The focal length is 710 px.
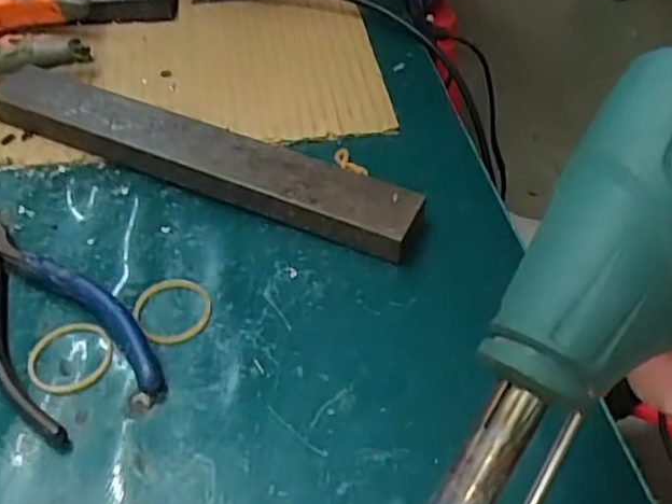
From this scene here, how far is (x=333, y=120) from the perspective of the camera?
0.356 metres

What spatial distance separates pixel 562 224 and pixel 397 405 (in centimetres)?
11.0

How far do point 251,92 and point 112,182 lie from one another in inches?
3.35

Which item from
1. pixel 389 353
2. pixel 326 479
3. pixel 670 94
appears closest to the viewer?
pixel 670 94

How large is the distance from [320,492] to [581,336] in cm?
11.3

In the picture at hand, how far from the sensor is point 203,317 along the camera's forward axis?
0.278 m

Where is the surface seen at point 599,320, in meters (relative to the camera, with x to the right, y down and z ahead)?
(0.056, 0.015, 0.150)

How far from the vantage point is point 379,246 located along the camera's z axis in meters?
0.292

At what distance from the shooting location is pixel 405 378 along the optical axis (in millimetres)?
258

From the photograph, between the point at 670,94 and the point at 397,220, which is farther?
the point at 397,220

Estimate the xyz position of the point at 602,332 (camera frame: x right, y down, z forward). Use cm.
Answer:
(5.7, 1.7, 15.0)

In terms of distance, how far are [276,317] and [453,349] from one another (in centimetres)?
6.9

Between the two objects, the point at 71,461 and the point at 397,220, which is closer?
the point at 71,461

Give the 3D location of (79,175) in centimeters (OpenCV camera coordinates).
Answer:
(-11.9, -3.6, 33.8)

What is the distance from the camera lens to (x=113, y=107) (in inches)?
13.47

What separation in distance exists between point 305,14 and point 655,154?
31.8 centimetres

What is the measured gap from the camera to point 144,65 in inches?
15.36

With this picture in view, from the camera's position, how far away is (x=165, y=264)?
29.8 cm

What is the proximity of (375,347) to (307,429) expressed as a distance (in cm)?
4.2

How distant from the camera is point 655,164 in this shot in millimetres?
152

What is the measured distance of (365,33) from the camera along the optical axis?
412mm

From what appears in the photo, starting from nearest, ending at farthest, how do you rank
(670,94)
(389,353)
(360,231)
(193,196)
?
(670,94)
(389,353)
(360,231)
(193,196)

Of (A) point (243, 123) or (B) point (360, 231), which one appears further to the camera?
(A) point (243, 123)
